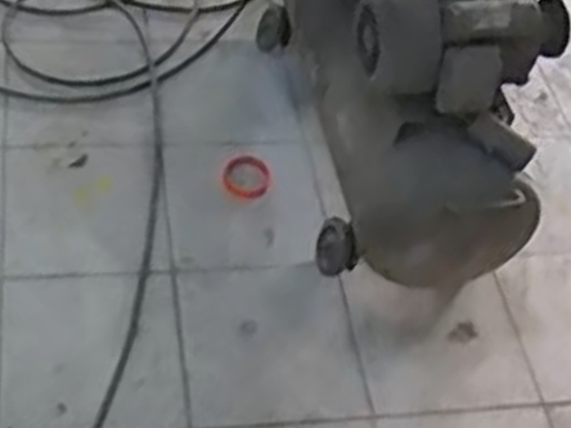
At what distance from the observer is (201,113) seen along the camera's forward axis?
1.931m

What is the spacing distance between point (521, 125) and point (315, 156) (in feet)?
1.657

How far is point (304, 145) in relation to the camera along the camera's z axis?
6.218 feet

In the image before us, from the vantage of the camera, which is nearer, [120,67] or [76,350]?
[76,350]

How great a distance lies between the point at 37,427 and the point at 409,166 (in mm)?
693

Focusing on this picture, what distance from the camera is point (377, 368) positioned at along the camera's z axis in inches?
66.35

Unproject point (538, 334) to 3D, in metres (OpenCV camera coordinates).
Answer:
(0.445, 0.210, 1.788)

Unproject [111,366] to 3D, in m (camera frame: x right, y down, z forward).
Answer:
(-0.280, 0.243, 1.583)

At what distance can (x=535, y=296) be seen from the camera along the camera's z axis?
1844mm

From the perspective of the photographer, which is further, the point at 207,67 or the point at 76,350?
the point at 207,67

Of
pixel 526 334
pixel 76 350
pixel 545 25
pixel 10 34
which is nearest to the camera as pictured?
pixel 545 25

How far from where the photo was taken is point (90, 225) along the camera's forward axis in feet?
5.709

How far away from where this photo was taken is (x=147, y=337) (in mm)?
1627

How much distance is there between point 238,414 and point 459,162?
0.524 meters

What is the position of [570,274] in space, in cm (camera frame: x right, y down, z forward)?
(53.1, 10.9, 188.4)

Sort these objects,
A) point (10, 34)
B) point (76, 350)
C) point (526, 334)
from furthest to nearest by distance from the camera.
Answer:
1. point (10, 34)
2. point (526, 334)
3. point (76, 350)

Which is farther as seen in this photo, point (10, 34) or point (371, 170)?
point (10, 34)

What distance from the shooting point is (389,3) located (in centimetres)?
141.9

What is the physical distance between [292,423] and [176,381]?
19.4 cm

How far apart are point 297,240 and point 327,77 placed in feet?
1.040

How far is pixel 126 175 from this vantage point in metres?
1.826

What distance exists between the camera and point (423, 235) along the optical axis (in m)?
1.515

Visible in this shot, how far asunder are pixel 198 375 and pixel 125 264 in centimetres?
24.4
